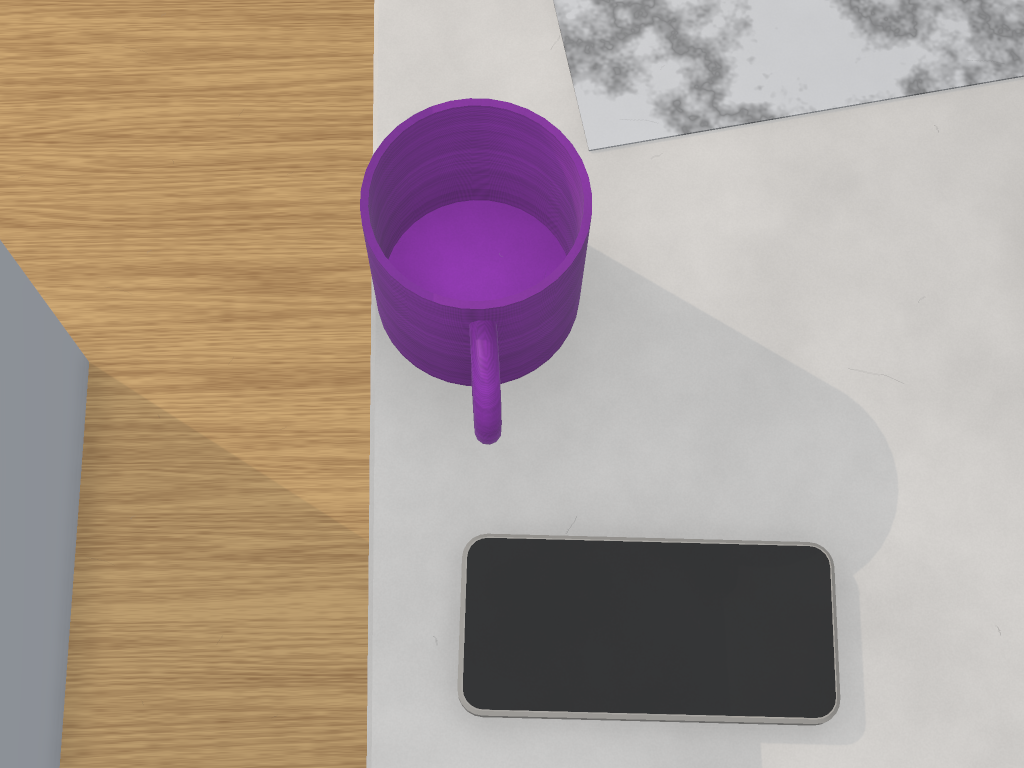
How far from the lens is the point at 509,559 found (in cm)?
58.6

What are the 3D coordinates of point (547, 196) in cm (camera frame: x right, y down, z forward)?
(1.4, -7.4, 61.0)

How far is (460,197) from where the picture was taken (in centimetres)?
63.5

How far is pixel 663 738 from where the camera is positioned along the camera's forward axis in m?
0.57

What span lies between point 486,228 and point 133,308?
1.04 meters

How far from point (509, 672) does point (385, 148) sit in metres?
0.20

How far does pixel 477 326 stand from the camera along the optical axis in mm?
547

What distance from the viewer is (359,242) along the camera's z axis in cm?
163.5

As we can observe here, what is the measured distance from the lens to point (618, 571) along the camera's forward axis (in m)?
0.58

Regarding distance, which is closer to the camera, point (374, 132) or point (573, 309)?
point (573, 309)

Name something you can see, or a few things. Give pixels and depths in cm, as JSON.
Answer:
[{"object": "phone", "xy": [648, 630], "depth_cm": 57.8}]

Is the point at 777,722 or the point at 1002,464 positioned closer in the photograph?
the point at 777,722

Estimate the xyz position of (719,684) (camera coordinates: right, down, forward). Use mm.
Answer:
(77, 111, 571)

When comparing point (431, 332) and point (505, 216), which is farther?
point (505, 216)

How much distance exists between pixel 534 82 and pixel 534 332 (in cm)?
13.9

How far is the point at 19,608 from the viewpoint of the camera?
133.8 cm

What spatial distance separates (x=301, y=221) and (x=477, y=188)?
1039mm

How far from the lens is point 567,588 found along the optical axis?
58.2 centimetres
